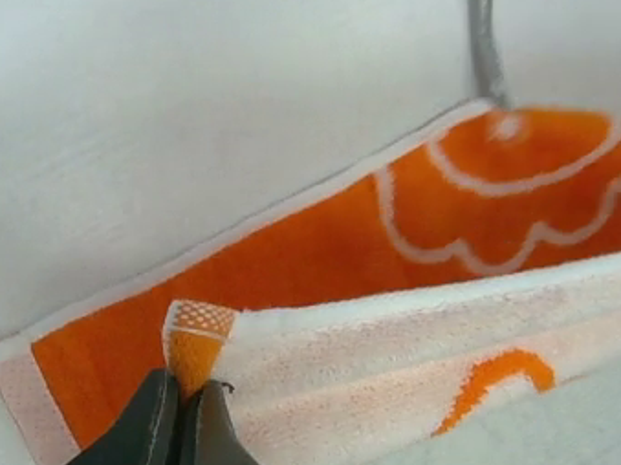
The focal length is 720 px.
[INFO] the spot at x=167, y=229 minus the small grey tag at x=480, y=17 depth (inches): -1.9
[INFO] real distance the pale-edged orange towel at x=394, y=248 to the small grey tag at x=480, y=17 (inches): 4.0
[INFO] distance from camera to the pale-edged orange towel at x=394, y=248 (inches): 12.2
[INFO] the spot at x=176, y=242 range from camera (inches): 10.8
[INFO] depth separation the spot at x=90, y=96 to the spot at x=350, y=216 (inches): 1.7
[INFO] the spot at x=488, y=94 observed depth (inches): 12.7
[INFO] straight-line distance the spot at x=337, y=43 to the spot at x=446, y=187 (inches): 3.0
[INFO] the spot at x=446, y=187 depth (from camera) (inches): 12.5
